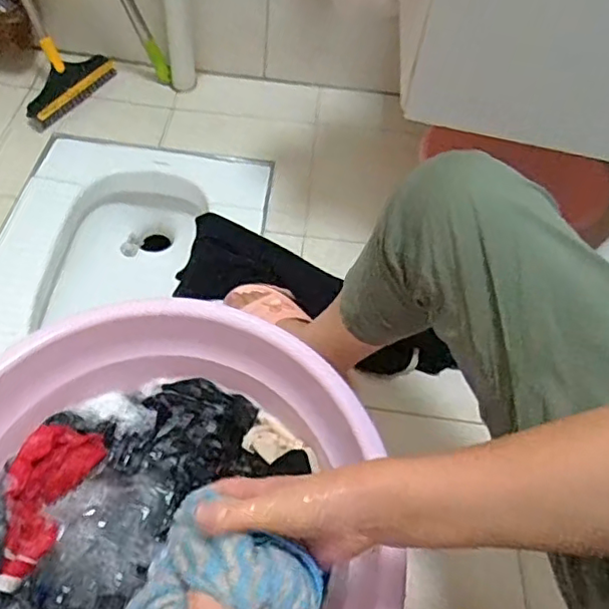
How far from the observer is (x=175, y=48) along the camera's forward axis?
41.40 inches

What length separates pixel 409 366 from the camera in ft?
2.872

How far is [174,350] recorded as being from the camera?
71.3 centimetres

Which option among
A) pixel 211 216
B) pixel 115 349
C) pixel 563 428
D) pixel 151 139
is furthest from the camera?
pixel 151 139

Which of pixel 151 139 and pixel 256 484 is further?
pixel 151 139

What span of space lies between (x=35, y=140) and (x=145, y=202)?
220 mm

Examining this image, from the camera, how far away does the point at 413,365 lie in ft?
2.868

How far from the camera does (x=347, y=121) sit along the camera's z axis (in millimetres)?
1087

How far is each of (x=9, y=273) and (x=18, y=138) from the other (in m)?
0.263

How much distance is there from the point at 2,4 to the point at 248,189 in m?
0.541

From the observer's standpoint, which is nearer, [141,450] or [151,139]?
[141,450]

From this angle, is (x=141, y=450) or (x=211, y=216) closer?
(x=141, y=450)

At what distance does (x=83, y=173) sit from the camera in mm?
1016

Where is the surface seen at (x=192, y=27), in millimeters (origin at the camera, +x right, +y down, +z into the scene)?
(-209, -515, 1042)

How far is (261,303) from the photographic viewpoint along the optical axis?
0.859 metres

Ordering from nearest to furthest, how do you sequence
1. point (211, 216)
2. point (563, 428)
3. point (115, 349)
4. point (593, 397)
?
point (563, 428), point (593, 397), point (115, 349), point (211, 216)

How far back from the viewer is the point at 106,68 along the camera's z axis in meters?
1.080

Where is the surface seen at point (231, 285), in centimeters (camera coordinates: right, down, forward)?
(-11.5, -3.2, 92.3)

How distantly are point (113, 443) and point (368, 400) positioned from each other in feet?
1.120

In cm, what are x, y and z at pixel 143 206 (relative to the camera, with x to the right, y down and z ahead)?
(-29.9, -18.4, 107.5)

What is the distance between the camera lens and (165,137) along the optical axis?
1090mm

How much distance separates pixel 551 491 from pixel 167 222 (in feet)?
2.858

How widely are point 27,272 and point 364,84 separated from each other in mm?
715
